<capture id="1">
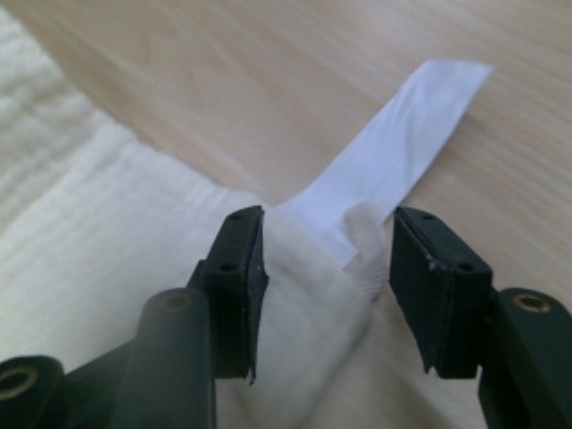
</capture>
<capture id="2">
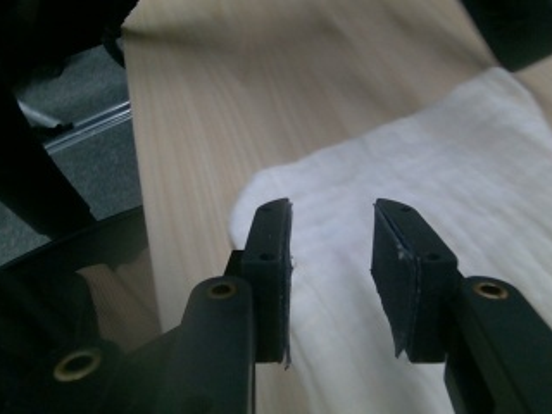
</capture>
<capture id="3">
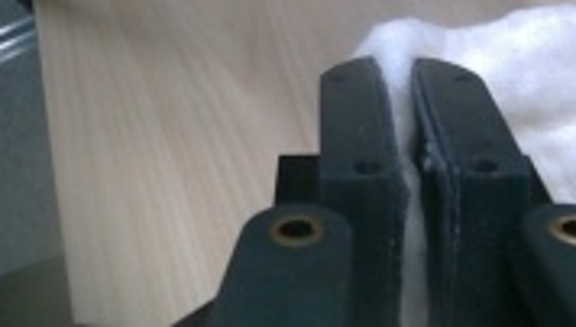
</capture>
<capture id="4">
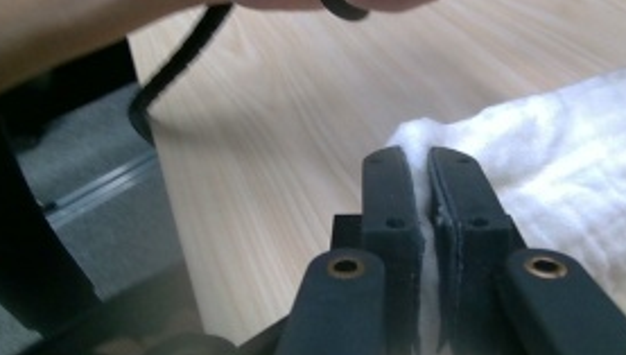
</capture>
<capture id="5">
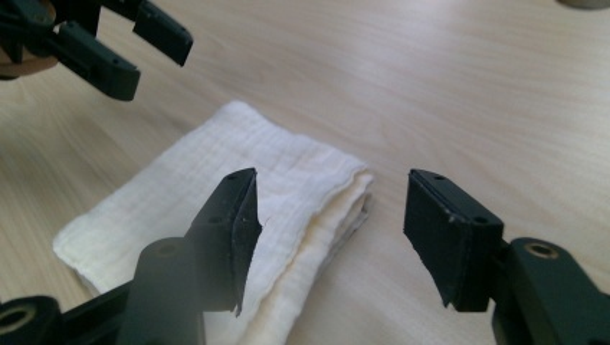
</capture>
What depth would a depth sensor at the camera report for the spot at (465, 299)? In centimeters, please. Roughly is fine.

7 centimeters

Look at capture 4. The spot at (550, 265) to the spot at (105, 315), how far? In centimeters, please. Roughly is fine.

43 centimeters

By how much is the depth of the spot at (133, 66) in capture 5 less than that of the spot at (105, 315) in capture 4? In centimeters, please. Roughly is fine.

28 centimeters

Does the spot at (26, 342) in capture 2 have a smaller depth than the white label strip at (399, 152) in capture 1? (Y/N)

N

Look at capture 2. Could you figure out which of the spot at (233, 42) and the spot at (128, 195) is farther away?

the spot at (128, 195)

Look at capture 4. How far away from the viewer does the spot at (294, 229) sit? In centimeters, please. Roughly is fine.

23 centimeters

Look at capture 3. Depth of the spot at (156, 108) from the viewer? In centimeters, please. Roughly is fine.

24 centimeters

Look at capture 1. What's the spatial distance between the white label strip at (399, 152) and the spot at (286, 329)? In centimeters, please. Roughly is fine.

8 centimeters

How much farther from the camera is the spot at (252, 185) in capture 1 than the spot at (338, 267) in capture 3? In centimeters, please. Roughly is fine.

7 centimeters

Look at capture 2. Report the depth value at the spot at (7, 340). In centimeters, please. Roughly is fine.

24 centimeters

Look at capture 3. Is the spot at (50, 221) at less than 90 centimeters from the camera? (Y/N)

N

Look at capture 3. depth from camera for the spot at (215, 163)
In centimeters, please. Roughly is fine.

23 centimeters

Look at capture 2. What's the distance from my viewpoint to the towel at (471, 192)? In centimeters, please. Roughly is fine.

15 centimeters

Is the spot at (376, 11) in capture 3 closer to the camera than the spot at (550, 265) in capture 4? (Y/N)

N

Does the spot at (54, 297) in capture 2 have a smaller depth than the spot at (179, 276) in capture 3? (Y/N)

N

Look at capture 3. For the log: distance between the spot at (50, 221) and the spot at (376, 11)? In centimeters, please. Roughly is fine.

92 centimeters

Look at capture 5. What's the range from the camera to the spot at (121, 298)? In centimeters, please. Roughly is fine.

6 centimeters

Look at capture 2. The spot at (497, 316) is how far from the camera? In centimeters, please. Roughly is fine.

6 centimeters

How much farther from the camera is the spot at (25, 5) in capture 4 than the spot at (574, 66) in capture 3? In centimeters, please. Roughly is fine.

8 centimeters

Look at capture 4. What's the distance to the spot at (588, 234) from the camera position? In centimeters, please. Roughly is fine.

10 centimeters

